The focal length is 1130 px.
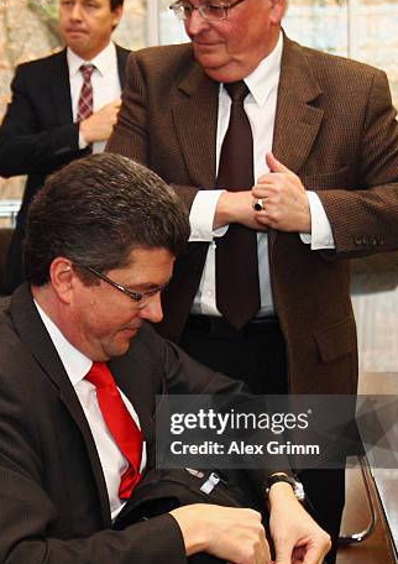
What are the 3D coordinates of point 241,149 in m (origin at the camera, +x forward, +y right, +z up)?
(2.38, 0.09, 0.28)

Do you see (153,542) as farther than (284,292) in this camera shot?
No

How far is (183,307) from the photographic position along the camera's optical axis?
7.75ft

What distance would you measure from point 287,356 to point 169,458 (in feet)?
1.85

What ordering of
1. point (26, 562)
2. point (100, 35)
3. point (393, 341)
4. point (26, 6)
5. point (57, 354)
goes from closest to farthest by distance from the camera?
point (26, 562) < point (57, 354) < point (393, 341) < point (100, 35) < point (26, 6)

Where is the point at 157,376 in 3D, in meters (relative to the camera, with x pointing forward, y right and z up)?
(1.97, -0.07, -0.16)

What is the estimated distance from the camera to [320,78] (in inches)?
94.6

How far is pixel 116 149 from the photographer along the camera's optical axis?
244 centimetres

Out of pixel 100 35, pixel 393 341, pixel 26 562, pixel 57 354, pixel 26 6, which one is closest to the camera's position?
pixel 26 562

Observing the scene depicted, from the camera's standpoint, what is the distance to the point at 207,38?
2313 mm

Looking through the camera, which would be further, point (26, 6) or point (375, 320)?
point (26, 6)

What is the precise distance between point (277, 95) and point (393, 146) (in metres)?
0.26

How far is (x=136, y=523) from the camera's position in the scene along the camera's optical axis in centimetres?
155

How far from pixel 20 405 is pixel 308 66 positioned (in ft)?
3.90

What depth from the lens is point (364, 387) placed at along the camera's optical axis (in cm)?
268

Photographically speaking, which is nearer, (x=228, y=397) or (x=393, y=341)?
(x=228, y=397)

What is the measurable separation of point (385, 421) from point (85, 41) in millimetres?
2740

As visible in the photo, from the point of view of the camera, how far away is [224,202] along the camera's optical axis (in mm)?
2248

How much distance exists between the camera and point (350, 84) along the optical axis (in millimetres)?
2376

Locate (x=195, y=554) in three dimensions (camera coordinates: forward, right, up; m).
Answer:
(1.55, 0.00, -0.37)

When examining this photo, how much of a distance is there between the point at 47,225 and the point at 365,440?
32.7 inches

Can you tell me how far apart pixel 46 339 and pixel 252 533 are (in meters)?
0.41

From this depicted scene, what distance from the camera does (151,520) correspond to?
1501 millimetres
